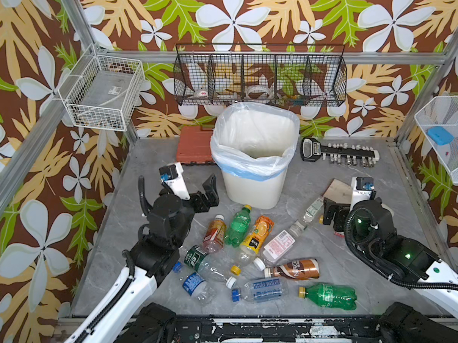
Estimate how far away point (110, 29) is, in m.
0.887
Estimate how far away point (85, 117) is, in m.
0.787
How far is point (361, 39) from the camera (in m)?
0.911
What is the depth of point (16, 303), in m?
0.638
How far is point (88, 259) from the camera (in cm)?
93.6
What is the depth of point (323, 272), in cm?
87.2
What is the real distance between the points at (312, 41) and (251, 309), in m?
0.860
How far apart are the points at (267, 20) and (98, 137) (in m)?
0.707
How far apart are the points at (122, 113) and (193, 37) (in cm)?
34.7
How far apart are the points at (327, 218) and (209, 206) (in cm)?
29.4
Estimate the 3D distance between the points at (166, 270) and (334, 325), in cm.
51.9
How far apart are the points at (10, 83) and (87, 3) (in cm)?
37.0
